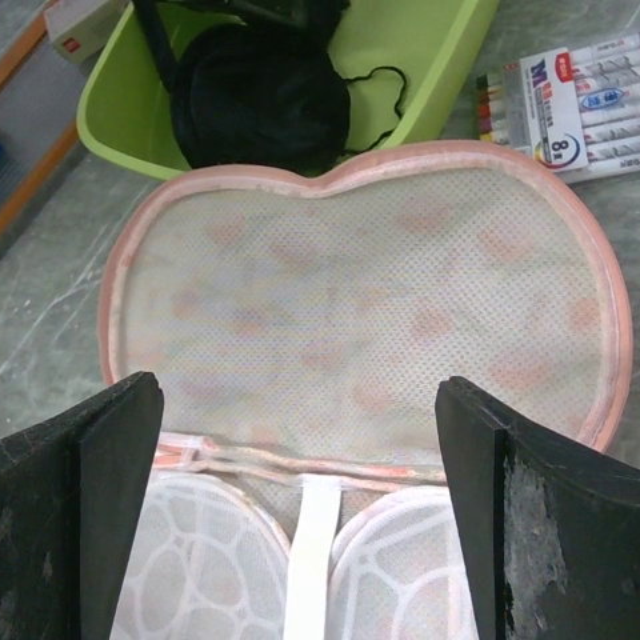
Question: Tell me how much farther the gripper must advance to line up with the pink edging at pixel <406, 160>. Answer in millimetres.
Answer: 169 mm

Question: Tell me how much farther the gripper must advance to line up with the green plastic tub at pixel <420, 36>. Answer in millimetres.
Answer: 356 mm

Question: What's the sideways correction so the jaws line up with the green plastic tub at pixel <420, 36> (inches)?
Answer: 3.1 in to the right

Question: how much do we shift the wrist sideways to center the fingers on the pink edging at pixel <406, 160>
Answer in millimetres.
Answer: 49 mm to the right

